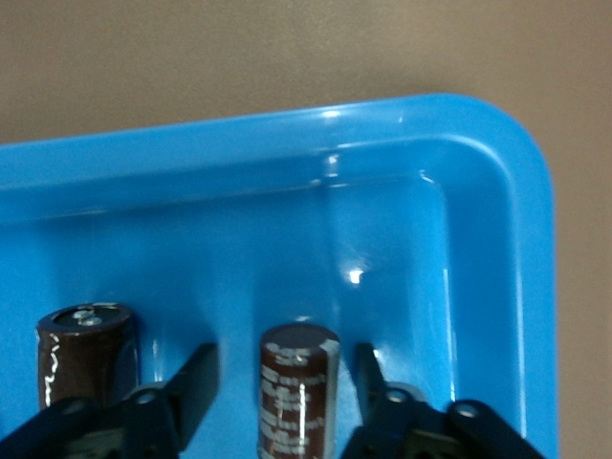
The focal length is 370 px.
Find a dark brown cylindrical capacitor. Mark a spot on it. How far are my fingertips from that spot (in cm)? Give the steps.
Where the fingertips would meet: pixel (285, 373), depth ≈ 16.4 cm
Dark brown cylindrical capacitor: pixel (300, 353), depth ≈ 12.3 cm
Ahead = object depth − fingertip depth = 12.3 − 16.4 = -4.1 cm
Right of the fingertips ≈ 0.8 cm
Down from the fingertips ≈ -2.2 cm
Straight-line distance = √(ahead² + right² + down²) = √((-4.1)² + 0.8² + (-2.2)²) = 4.7 cm
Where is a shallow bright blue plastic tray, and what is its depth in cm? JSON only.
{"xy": [383, 222], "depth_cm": 14.5}
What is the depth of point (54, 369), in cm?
12.4
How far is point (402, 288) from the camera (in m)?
0.150
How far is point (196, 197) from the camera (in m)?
0.141
